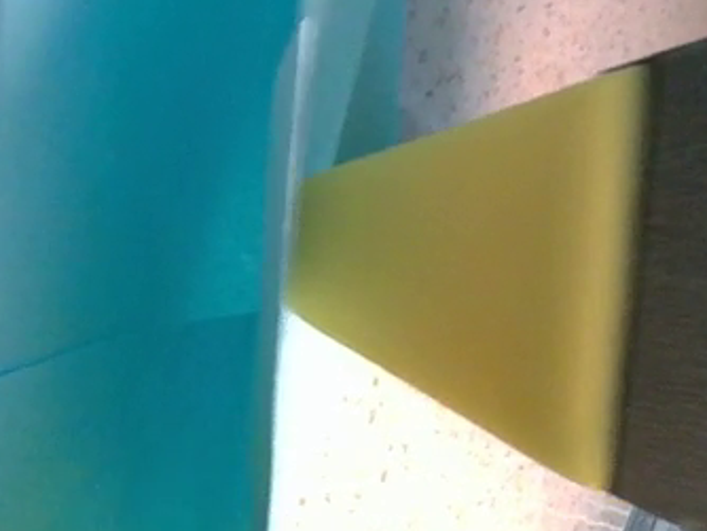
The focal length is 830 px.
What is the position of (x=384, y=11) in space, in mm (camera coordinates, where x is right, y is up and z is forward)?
(5, 46, 149)

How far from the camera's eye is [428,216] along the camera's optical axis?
0.08 metres

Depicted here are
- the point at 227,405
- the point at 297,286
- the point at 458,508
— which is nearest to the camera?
the point at 297,286

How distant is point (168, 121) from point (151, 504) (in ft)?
0.16

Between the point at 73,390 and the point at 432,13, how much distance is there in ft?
0.36

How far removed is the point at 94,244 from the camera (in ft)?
0.30

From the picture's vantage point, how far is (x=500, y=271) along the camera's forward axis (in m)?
0.07

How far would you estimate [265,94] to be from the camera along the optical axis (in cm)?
11.9

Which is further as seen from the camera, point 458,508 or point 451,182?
point 458,508

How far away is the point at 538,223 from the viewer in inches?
2.82

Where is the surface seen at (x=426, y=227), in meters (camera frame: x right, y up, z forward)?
(0.007, 0.004, 0.079)

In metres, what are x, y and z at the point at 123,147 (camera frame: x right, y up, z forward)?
(-0.027, 0.014, 0.095)

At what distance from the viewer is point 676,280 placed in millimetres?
69

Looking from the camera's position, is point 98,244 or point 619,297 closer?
point 619,297

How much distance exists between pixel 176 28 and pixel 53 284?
0.04 metres

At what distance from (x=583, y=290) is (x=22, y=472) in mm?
61

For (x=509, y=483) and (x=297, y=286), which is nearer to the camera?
(x=297, y=286)

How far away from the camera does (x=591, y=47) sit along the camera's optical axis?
0.28 metres

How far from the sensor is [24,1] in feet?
0.27

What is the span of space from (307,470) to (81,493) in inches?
2.15

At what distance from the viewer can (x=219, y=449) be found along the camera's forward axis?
11.8cm

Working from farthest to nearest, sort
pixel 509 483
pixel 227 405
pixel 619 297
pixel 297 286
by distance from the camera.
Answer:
pixel 509 483 > pixel 227 405 > pixel 297 286 > pixel 619 297

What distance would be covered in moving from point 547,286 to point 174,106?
5.4 centimetres
